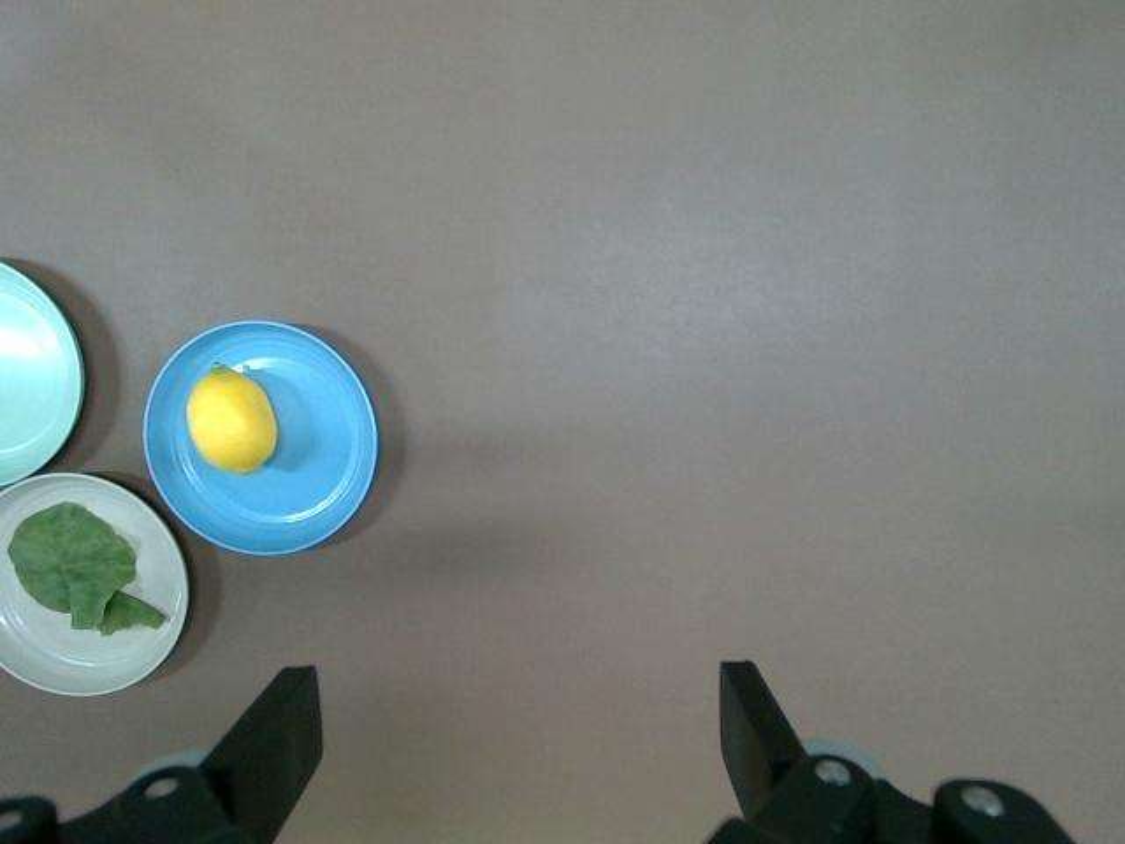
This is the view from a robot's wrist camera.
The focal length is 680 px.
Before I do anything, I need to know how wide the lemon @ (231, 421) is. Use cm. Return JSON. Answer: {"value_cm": 8}
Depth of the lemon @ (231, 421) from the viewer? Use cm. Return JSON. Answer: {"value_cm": 52}
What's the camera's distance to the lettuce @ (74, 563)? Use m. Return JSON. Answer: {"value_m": 0.58}
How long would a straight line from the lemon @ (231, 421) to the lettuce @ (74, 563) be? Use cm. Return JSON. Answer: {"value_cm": 21}
